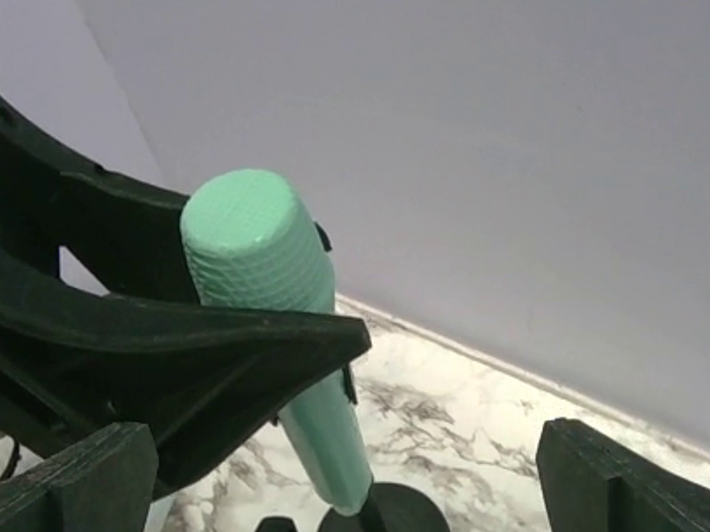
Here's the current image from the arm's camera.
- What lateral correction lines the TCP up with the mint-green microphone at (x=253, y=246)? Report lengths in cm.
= 2.8 to the left
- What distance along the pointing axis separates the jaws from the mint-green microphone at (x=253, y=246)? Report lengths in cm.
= 6.9
